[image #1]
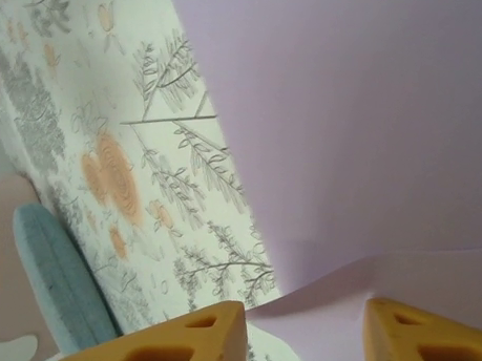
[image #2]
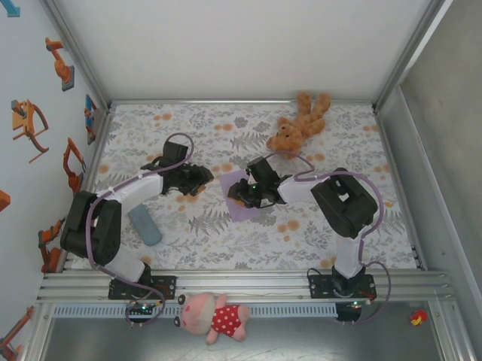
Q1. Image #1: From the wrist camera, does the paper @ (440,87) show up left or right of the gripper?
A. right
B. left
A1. A

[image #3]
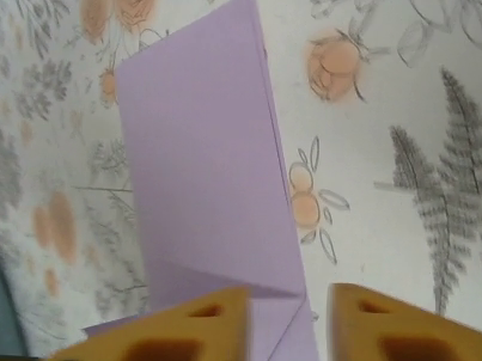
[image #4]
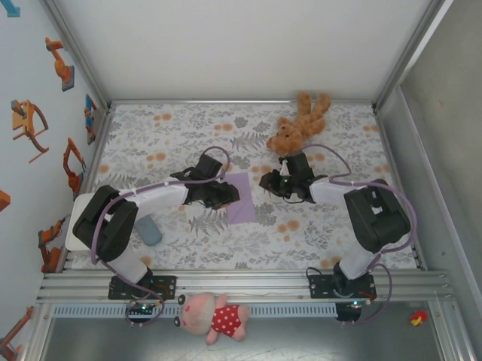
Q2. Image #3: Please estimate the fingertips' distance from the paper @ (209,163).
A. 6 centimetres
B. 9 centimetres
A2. B

